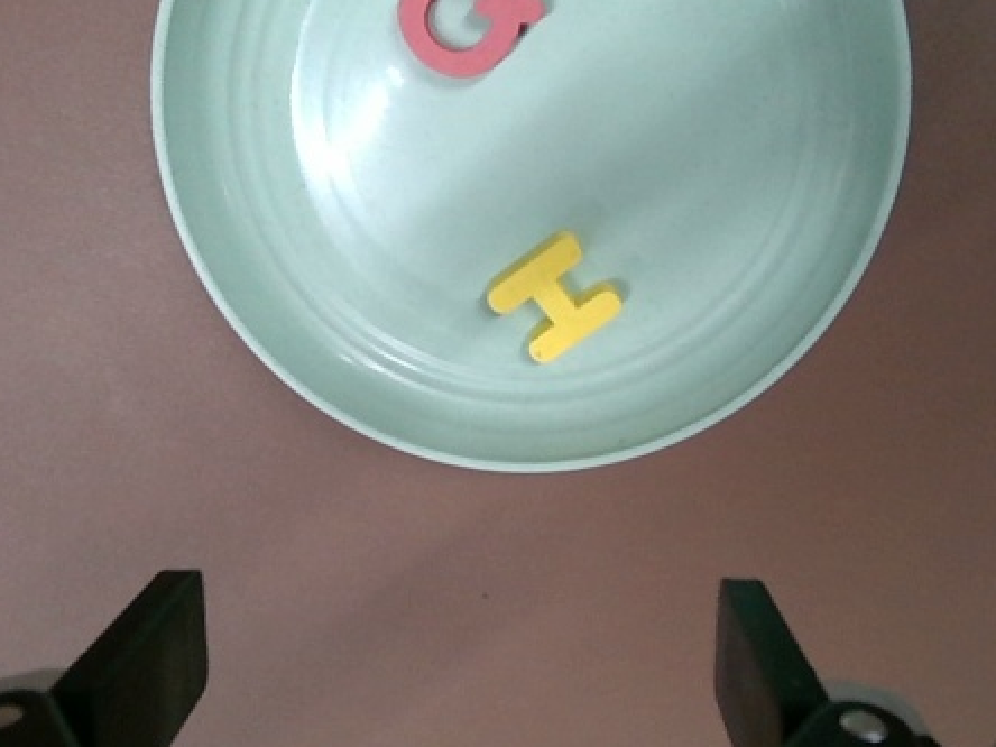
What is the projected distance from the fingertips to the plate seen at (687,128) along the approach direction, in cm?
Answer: 9.5 cm.
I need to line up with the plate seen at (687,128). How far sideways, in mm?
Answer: Right: 59 mm.
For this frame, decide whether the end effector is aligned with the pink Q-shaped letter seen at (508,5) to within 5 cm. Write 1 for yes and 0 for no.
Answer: 0
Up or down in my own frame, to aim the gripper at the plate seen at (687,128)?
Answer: Up.
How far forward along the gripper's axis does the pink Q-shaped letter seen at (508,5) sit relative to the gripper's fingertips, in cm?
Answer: 8.1 cm.
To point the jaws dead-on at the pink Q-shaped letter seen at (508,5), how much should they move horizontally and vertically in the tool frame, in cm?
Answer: Right: 0.7 cm, then up: 13.3 cm.
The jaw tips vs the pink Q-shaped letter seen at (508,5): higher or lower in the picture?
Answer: Lower.
